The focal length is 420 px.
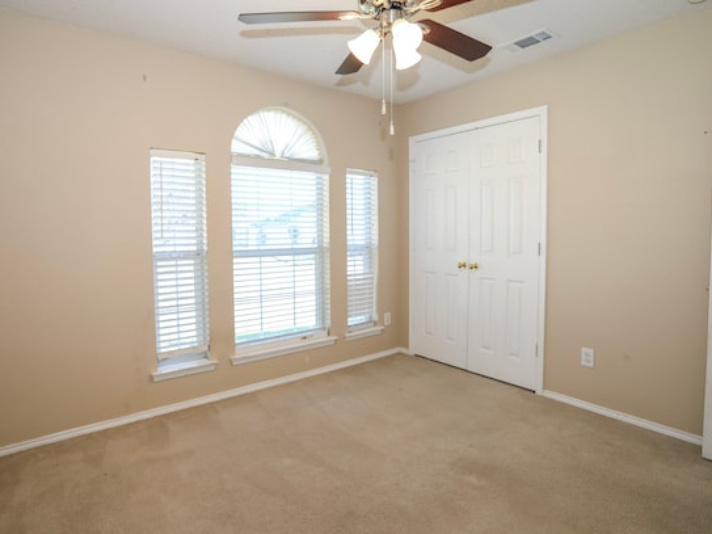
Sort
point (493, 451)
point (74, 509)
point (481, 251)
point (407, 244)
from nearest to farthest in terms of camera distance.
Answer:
point (74, 509)
point (493, 451)
point (481, 251)
point (407, 244)

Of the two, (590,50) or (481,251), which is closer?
(590,50)

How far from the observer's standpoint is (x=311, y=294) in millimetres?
3733

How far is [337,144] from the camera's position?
3760mm

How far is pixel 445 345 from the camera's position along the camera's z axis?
397cm

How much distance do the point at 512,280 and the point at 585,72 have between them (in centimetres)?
156

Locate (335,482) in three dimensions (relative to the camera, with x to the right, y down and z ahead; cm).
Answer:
(-11, 110, 215)

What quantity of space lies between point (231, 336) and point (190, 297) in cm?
44

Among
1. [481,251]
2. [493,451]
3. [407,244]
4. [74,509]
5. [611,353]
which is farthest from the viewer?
[407,244]

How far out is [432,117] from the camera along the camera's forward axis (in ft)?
12.9

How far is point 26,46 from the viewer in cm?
239

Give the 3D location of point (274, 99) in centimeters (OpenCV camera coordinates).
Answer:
(-65, -134, 336)

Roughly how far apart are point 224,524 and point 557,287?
8.66ft

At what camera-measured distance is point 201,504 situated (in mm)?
1977

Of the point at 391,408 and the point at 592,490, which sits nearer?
the point at 592,490

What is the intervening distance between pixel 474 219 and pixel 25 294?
323cm

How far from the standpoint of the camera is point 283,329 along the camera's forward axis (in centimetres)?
359

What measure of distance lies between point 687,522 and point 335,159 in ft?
10.7

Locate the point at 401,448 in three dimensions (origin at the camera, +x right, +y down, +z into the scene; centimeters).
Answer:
(27, 107, 249)

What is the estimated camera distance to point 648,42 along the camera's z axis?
2623 millimetres

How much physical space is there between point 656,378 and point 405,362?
1.99m

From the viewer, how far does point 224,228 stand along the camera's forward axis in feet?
10.3
